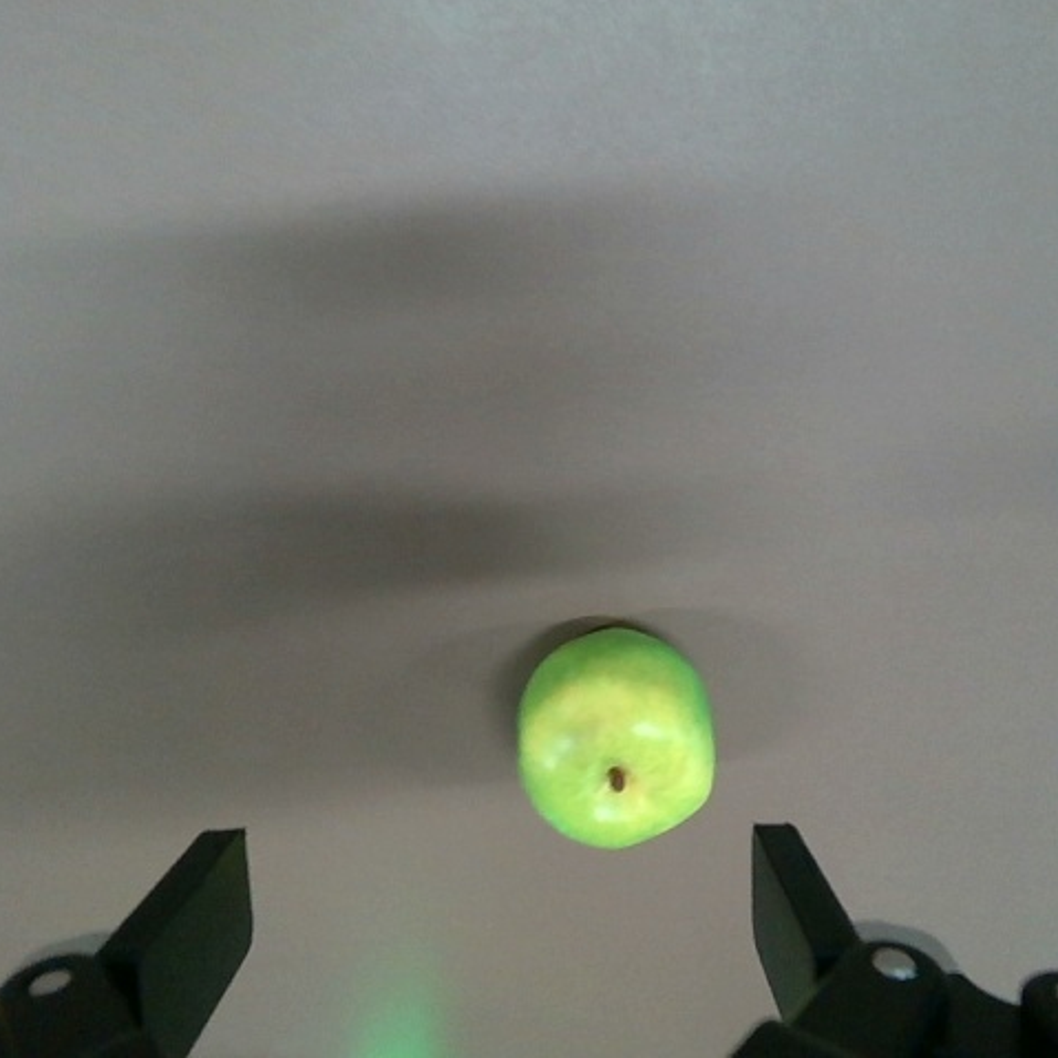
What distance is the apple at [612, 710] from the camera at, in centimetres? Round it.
32
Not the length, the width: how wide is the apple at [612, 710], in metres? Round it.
0.07
